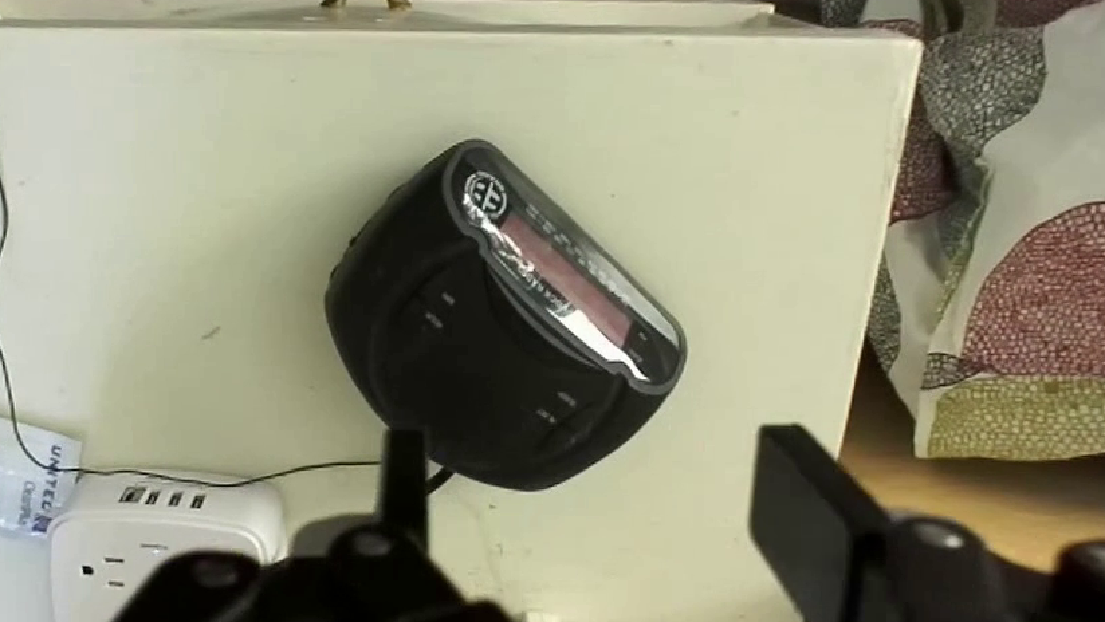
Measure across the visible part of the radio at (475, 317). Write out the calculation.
Actual span ≈ 13.6 cm
Edges: (370, 218), (616, 451)
Apparent span = sqrt((616 - 370)^2 + (451 - 218)^2) = 339 px
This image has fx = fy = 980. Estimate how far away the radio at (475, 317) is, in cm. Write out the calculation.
Distance = focal length * actual span / apparent span = 980 * 13.6 / 339 = 39.3 cm
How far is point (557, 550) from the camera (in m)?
0.471
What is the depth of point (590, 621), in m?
0.488
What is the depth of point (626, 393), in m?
0.384
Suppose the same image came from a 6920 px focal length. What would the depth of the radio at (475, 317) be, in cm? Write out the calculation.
Distance = focal length * actual span / apparent span = 6920 * 13.6 / 339 = 277.6 cm
